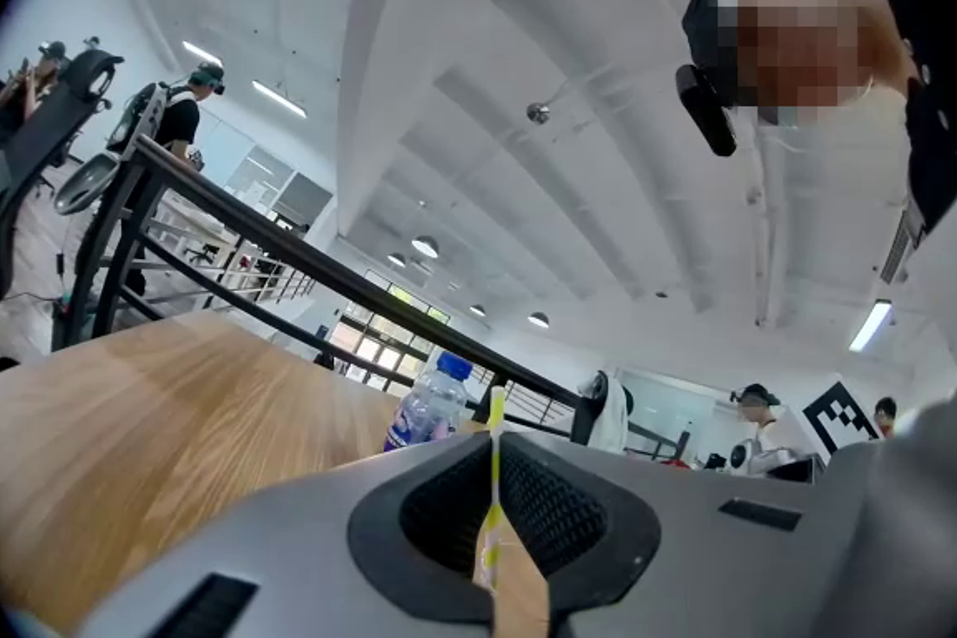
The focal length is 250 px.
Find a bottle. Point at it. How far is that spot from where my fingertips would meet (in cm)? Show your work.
Where the fingertips would meet: at (509, 429), depth ≈ 11.0 cm
Bottle: at (429, 414), depth ≈ 24.4 cm
Ahead = object depth − fingertip depth = 24.4 − 11.0 = 13.4 cm
Right of the fingertips ≈ -7.3 cm
Down from the fingertips ≈ 5.0 cm
Straight-line distance = √(ahead² + right² + down²) = √(13.4² + (-7.3)² + 5.0²) = 16.1 cm
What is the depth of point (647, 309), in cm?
537.8
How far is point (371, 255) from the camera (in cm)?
701.8
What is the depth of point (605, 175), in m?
3.095
